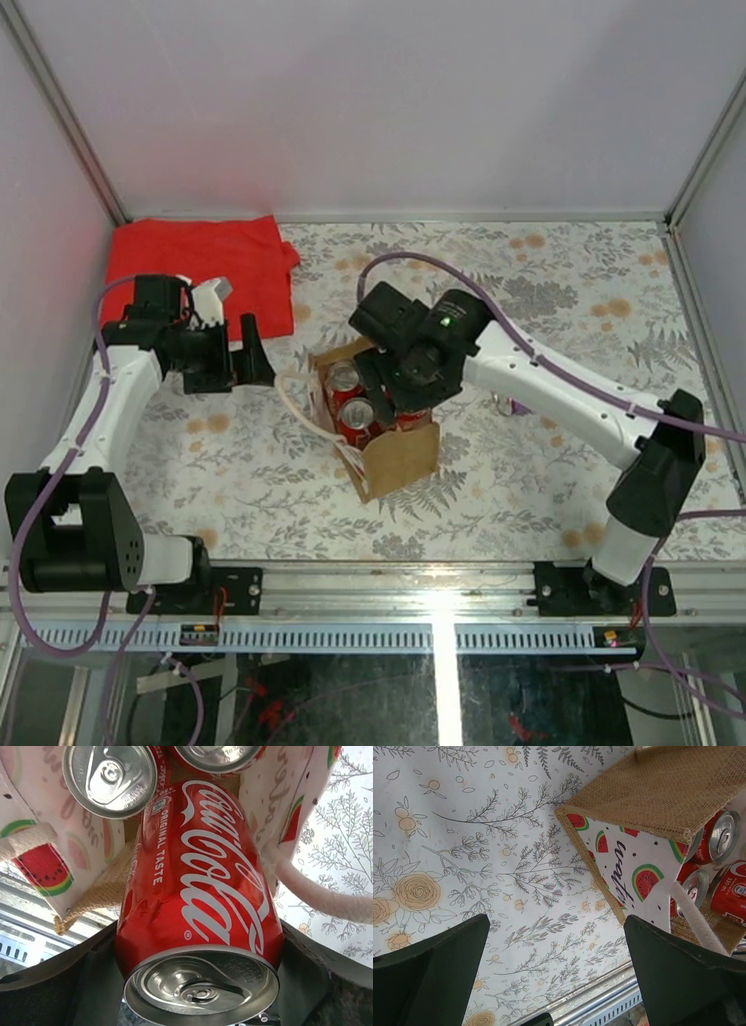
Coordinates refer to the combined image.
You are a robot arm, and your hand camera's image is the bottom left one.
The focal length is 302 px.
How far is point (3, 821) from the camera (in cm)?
15.8
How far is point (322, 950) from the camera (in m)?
0.099
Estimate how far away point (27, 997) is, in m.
0.064
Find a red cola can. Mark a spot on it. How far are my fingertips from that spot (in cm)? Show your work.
Where the fingertips would meet: pixel (199, 920), depth ~ 14.9 cm
Red cola can: pixel (199, 879), depth ~ 10.2 cm
Forward = object depth - fingertip depth = 10.2 - 14.9 = -4.7 cm
Right of the fingertips ~ 0.0 cm
Down from the fingertips ~ -2.0 cm
Total distance = sqrt(forward**2 + right**2 + down**2) = sqrt((-4.7)**2 + 0.0**2 + (-2.0)**2) = 5.1 cm
